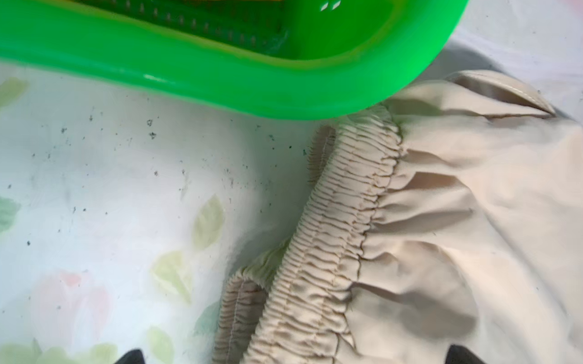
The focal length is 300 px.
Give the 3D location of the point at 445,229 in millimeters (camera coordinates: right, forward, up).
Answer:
(79, 154, -23)

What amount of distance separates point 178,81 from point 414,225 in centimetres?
12.5

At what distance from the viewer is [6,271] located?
0.505ft

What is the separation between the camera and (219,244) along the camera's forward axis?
181 mm

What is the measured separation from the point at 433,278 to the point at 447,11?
0.117m

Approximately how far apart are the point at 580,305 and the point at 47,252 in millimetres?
369

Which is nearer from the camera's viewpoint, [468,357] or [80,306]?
[468,357]

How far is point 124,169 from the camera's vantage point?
0.164 metres

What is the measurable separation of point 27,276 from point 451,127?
0.224 m

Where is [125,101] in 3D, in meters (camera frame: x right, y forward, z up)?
(-0.087, 0.162, 0.040)

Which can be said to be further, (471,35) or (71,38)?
(471,35)

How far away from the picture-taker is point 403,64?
0.098m

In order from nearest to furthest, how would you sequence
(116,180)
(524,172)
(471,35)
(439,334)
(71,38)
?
(71,38) → (439,334) → (116,180) → (524,172) → (471,35)

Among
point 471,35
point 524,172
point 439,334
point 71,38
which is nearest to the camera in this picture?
point 71,38

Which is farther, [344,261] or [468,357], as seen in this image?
[344,261]

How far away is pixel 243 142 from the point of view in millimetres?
180

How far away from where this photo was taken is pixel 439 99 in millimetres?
155

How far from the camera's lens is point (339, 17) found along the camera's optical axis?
0.482 feet

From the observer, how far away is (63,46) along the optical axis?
0.240ft

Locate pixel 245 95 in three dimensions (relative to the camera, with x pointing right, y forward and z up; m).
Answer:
(-0.013, 0.086, 0.022)

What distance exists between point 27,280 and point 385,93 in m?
0.190

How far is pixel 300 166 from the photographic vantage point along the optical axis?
191 mm

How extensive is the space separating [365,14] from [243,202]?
112mm
